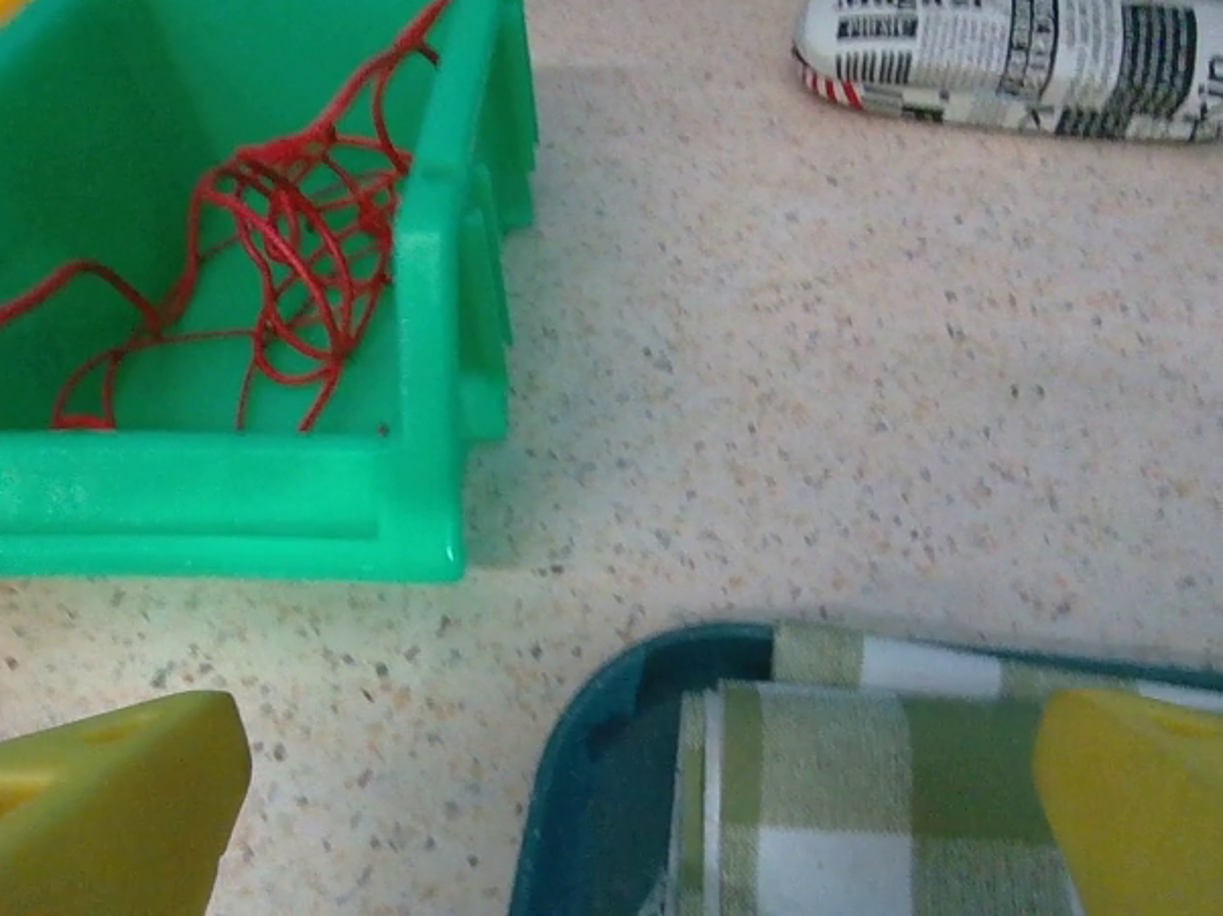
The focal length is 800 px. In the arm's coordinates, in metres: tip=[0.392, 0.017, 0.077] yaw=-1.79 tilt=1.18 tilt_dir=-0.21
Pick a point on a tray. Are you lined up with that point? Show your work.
Tray: pixel (602, 752)
Where the gripper would land if lowered vertically: (640, 861)
Gap right in the picture ≈ -0.007 m
Gap up in the picture ≈ 0.019 m
Picture right, in the arm's axes = (cos(yaw), sin(yaw)) = (cos(-1.79), sin(-1.79)) = (-0.217, -0.976)
Picture up, in the arm's axes = (-sin(yaw), cos(yaw)) = (0.976, -0.217)
Move = gap right × picture right + gap up × picture up = -0.007 × (-0.217, -0.976) + 0.019 × (0.976, -0.217) = (0.020, 0.003) m
Goal = tip + move = (0.392, 0.017) + (0.020, 0.003) = (0.412, 0.020) m
Length of the move = √(0.020² + 0.003²) = 0.02022 m
Lined up (within 0.02 m)? 0.02022 ≥ 0.02, so no
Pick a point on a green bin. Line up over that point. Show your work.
Green bin: pixel (216, 498)
Where the gripper would land if lowered vertically: (640, 861)
Gap right in the picture ≈ -0.079 m
Gap up in the picture ≈ 0.054 m
Picture right, in the arm's axes = (cos(yaw), sin(yaw)) = (cos(-1.79), sin(-1.79)) = (-0.217, -0.976)
Picture up, in the arm's axes = (-sin(yaw), cos(yaw)) = (0.976, -0.217)
Move = gap right × picture right + gap up × picture up = -0.079 × (-0.217, -0.976) + 0.054 × (0.976, -0.217) = (0.070, 0.065) m
Goal = tip + move = (0.392, 0.017) + (0.070, 0.065) = (0.462, 0.082) m
Length of the move = √(0.070² + 0.065²) = 0.096 m
Lined up before the move (within 0.02 m)? 0.096 ≥ 0.02, so no
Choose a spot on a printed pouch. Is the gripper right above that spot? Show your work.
Printed pouch: pixel (1028, 51)
Where the gripper would land if lowered vertically: (640, 861)
Gap right in the picture ≈ 0.137 m
Gap up in the picture ≈ 0.242 m
Picture right, in the arm's axes = (cos(yaw), sin(yaw)) = (cos(-1.79), sin(-1.79)) = (-0.217, -0.976)
Picture up, in the arm's axes = (-sin(yaw), cos(yaw)) = (0.976, -0.217)
Move = gap right × picture right + gap up × picture up = 0.137 × (-0.217, -0.976) + 0.242 × (0.976, -0.217) = (0.206, -0.186) m
Goal = tip + move = (0.392, 0.017) + (0.206, -0.186) = (0.598, -0.169) m
Length of the move = √(0.206² + (-0.186)²) = 0.278 m
Lined up (within 0.02 m)? 0.278 ≥ 0.02, so no
